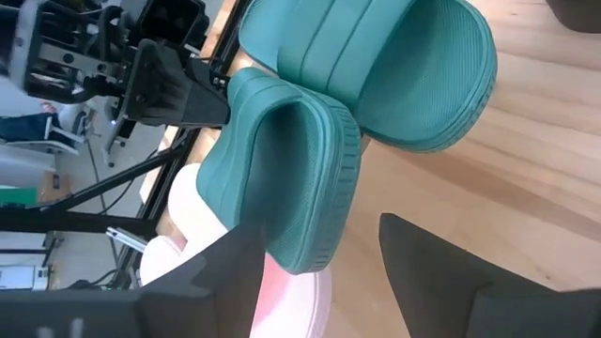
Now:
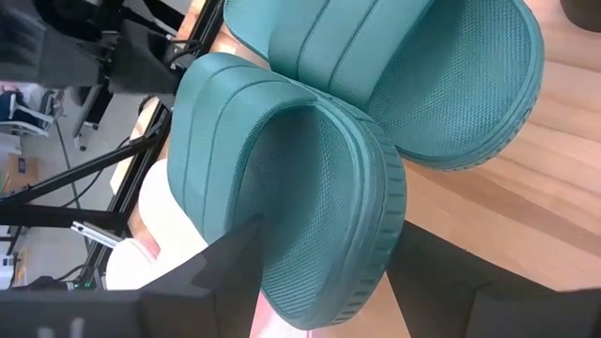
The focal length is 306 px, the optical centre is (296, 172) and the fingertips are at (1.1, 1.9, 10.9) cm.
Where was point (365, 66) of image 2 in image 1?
[355, 66]
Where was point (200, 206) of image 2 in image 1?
[220, 197]
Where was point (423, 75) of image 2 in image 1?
[407, 74]
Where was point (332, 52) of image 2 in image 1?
[329, 59]
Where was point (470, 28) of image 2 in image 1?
[440, 37]
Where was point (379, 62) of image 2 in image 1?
[367, 62]
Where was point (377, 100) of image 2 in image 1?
[369, 97]
